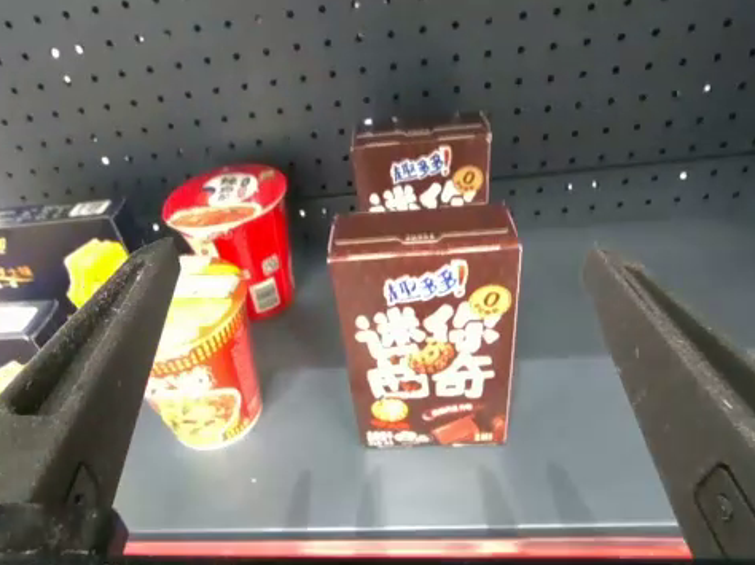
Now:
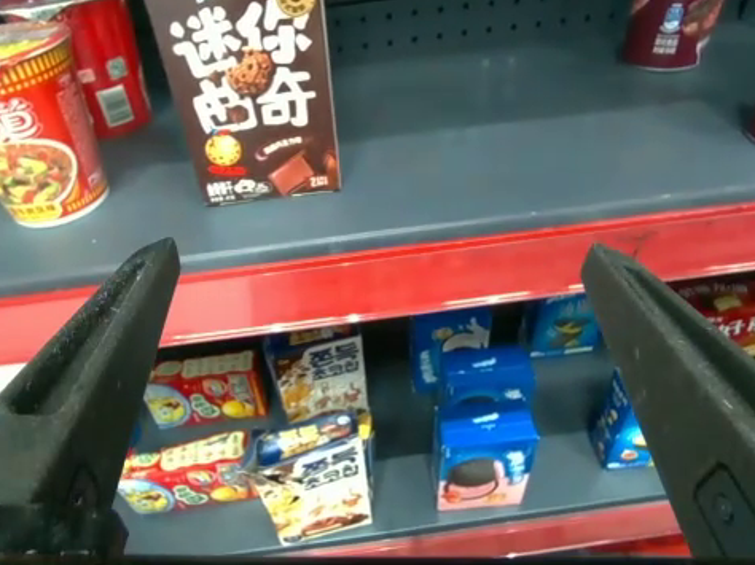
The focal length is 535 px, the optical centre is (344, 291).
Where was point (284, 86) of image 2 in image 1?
[463, 368]
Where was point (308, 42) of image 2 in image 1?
[496, 336]
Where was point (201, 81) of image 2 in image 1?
[378, 360]
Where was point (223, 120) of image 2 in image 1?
[395, 389]
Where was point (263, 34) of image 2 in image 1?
[450, 329]
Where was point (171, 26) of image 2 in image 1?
[357, 319]
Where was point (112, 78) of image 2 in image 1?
[265, 274]
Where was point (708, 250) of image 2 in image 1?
out of view
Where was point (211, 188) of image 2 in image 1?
[370, 435]
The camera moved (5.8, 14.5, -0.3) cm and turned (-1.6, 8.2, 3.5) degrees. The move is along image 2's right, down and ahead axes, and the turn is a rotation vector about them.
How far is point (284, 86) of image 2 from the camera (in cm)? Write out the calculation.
Same point in image 1: (463, 368)
Lens distortion: small
Corrected for the turn = (463, 368) rotated by (1.6, -8.2, -3.5) degrees = (388, 346)
Parallax in y = 346 − 86 = 260 px
Pixels from centre = 346 − 291 = 55 px
Depth = (focal length × move down − pixels from centre × move ahead) / parallax = (535 × 14.5 − 55 × (-0.3)) / 260 = (7757.5 − (-16.5)) / 260 = 7774 / 260 = 29.9 cm
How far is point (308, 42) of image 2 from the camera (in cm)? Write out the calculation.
Same point in image 1: (496, 336)
Lens distortion: small
Corrected for the turn = (496, 336) rotated by (1.6, -8.2, -3.5) degrees = (418, 313)
Parallax in y = 313 − 42 = 271 px
Pixels from centre = 313 − 291 = 22 px
Depth = (focal length × move down − pixels from centre × move ahead) / parallax = (535 × 14.5 − 22 × (-0.3)) / 271 = (7757.5 − (-6.6)) / 271 = 7764.1 / 271 = 28.6 cm
